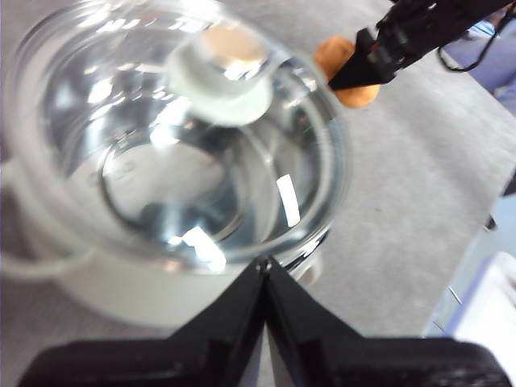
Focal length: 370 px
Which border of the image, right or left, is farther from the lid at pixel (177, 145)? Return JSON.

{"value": "right"}

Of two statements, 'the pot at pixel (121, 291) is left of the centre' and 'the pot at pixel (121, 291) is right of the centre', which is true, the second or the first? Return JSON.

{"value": "the first"}

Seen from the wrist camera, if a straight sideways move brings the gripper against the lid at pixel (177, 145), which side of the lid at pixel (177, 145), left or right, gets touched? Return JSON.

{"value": "right"}

